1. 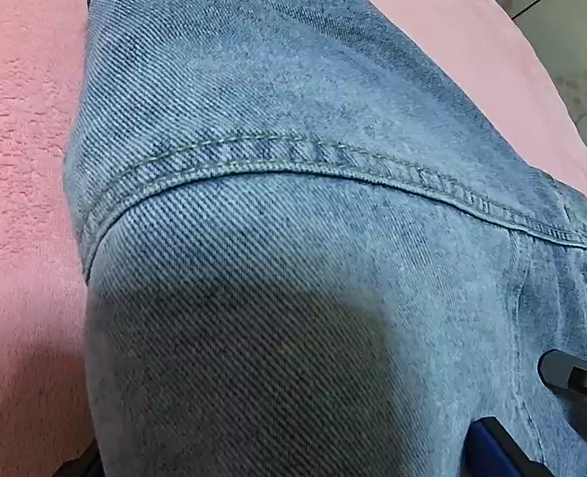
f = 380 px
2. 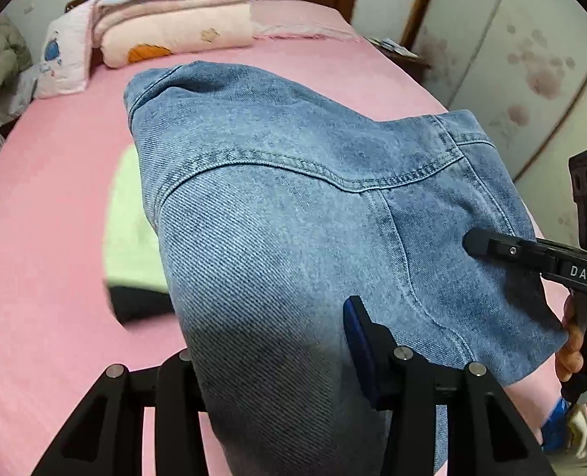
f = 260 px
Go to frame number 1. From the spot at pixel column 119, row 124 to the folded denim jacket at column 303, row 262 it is 5.1 centimeters.
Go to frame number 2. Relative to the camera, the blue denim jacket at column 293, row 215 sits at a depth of 9.8 centimeters.
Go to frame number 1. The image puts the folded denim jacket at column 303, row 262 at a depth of 7.2 centimeters.
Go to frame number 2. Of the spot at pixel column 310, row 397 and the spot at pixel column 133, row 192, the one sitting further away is the spot at pixel column 133, row 192.
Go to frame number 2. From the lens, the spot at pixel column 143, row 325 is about 27.5 centimeters away.
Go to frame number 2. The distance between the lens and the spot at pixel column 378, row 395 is 6.5 centimeters.
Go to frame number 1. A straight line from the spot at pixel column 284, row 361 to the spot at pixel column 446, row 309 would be 5.6 centimeters long.
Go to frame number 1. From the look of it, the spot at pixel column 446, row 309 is 9.9 centimeters from the camera.
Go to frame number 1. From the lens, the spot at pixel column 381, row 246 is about 8.7 centimeters away.
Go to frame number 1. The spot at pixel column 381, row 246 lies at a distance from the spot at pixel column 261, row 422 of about 4.8 centimeters.
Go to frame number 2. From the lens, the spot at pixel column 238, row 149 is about 10.1 centimeters away.
